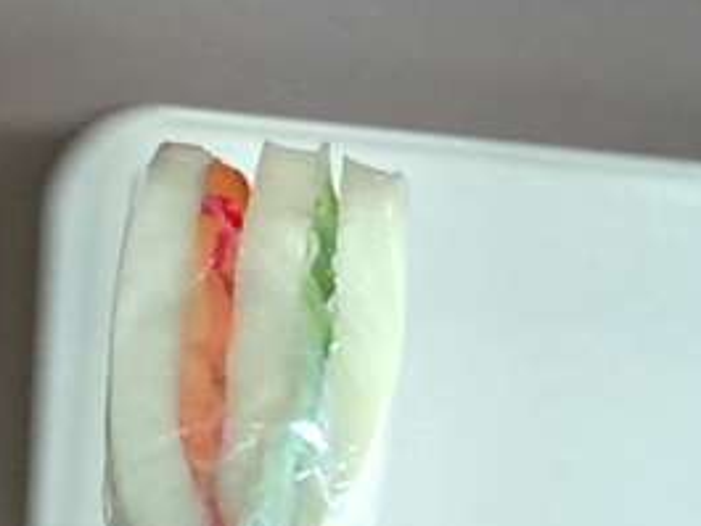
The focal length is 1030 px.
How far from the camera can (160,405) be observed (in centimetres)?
15.4

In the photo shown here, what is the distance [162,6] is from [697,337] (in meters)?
0.235

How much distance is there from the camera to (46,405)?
32.1 cm

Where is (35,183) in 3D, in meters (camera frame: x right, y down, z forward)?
(-0.094, -0.023, 0.305)

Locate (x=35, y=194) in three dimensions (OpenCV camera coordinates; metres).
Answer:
(-0.094, -0.020, 0.306)

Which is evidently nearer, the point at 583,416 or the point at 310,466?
the point at 310,466

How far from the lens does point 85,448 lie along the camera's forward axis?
326mm

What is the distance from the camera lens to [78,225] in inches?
12.17

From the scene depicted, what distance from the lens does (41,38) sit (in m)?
0.294

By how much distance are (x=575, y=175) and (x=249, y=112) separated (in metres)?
0.118

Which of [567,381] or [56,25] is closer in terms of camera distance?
[56,25]

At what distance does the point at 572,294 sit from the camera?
37.4 centimetres

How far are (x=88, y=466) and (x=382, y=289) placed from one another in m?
0.193

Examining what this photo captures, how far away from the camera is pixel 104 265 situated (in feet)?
1.030

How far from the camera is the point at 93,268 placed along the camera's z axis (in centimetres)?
31.3

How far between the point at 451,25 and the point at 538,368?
0.423 ft

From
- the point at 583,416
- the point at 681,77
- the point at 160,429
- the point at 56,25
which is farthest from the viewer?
the point at 583,416

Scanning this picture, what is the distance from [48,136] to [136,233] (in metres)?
0.147

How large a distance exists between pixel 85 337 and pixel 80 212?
3.9 cm

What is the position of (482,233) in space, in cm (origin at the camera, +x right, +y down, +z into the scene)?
(4.5, -0.9, 35.6)

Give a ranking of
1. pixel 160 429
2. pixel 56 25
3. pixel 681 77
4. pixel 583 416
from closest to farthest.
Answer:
pixel 160 429 < pixel 56 25 < pixel 681 77 < pixel 583 416

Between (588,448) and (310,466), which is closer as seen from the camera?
(310,466)

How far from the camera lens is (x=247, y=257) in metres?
0.167
